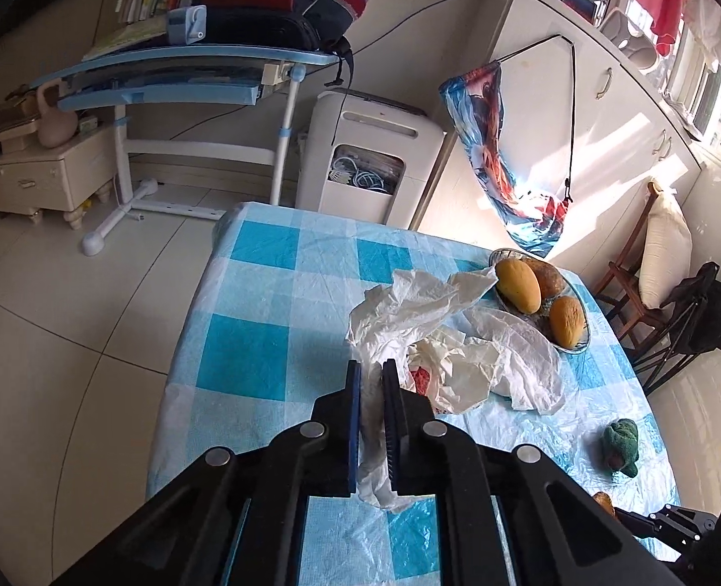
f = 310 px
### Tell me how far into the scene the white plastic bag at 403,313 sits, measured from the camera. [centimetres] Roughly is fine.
15 centimetres

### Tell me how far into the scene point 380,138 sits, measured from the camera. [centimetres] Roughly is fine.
72 centimetres

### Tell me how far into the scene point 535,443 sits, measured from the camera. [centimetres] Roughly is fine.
19 centimetres

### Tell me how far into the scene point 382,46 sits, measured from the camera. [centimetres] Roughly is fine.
72 centimetres

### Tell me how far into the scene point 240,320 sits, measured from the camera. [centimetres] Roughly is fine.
20 centimetres

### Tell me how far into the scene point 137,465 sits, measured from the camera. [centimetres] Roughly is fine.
40 centimetres

